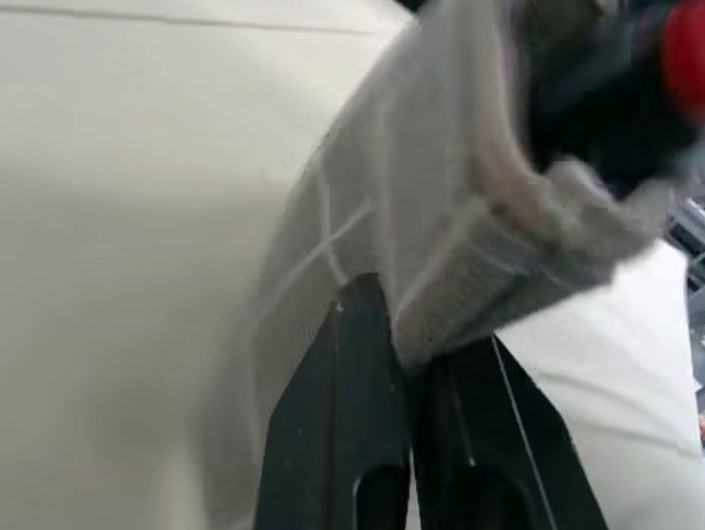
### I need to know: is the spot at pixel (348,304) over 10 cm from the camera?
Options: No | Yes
No

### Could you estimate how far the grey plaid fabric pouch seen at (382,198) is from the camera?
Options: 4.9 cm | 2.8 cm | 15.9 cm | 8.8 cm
8.8 cm

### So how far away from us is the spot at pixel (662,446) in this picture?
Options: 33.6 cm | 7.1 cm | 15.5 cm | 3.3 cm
33.6 cm

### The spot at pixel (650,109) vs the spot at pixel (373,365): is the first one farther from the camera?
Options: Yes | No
Yes

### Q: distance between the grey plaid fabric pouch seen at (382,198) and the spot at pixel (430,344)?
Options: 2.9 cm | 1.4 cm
2.9 cm

